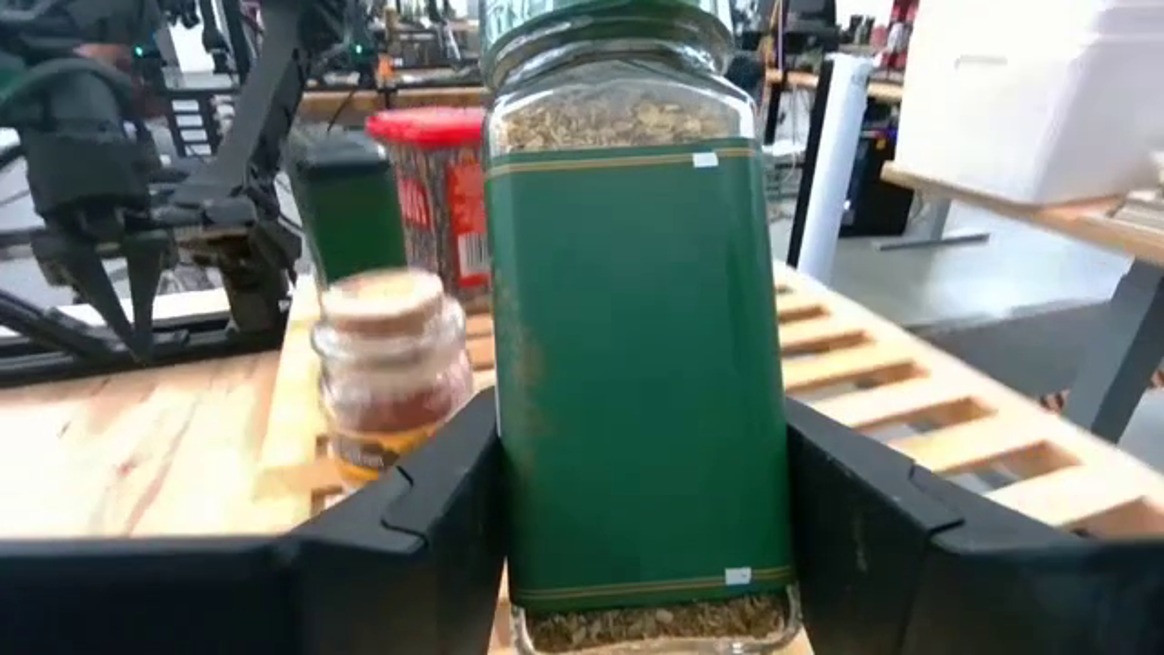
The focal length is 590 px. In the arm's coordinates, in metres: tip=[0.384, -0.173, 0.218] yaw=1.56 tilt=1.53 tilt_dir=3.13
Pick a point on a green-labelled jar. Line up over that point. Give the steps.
Green-labelled jar: at (635, 328)
Spot straight below the gripper: (632, 427)
Gap right in the picture ≈ -0.003 m
Gap up in the picture ≈ -0.018 m, after correcting for the viewing angle (in raw pixels, the point is above the landing spot)
Picture right, in the arm's axes = (cos(yaw), sin(yaw)) = (cos(1.56), sin(1.56)) = (0.011, 1.000)
Picture up, in the arm's axes = (-sin(yaw), cos(yaw)) = (-1.000, 0.011)
Move = gap right × picture right + gap up × picture up = -0.003 × (0.011, 1.000) + (-0.018) × (-1.000, 0.011) = (0.018, -0.003) m
Goal = tip + move = (0.384, -0.173) + (0.018, -0.003) = (0.402, -0.176) m
Distance to move = √(0.018² + (-0.003)²) = 0.018 m
Lined up already (within 0.02 m)? 0.018 < 0.02, so yes
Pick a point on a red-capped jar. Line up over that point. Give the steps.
Red-capped jar: at (433, 182)
Spot straight below the gripper: (632, 427)
Gap right in the picture ≈ -0.070 m
Gap up in the picture ≈ 0.157 m
Picture right, in the arm's axes = (cos(yaw), sin(yaw)) = (cos(1.56), sin(1.56)) = (0.011, 1.000)
Picture up, in the arm's axes = (-sin(yaw), cos(yaw)) = (-1.000, 0.011)
Move = gap right × picture right + gap up × picture up = -0.070 × (0.011, 1.000) + 0.157 × (-1.000, 0.011) = (-0.158, -0.068) m
Goal = tip + move = (0.384, -0.173) + (-0.158, -0.068) = (0.226, -0.241) m
Distance to move = √((-0.158)² + (-0.068)²) = 0.172 m
Lined up already (within 0.02 m)? 0.172 ≥ 0.02, so no
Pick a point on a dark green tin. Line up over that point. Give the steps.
Dark green tin: at (350, 208)
Spot straight below the gripper: (632, 427)
Gap right in the picture ≈ -0.084 m
Gap up in the picture ≈ 0.098 m
Picture right, in the arm's axes = (cos(yaw), sin(yaw)) = (cos(1.56), sin(1.56)) = (0.011, 1.000)
Picture up, in the arm's axes = (-sin(yaw), cos(yaw)) = (-1.000, 0.011)
Move = gap right × picture right + gap up × picture up = -0.084 × (0.011, 1.000) + 0.098 × (-1.000, 0.011) = (-0.099, -0.083) m
Goal = tip + move = (0.384, -0.173) + (-0.099, -0.083) = (0.285, -0.256) m
Distance to move = √((-0.099)² + (-0.083)²) = 0.129 m
Lined up already (within 0.02 m)? 0.129 ≥ 0.02, so no
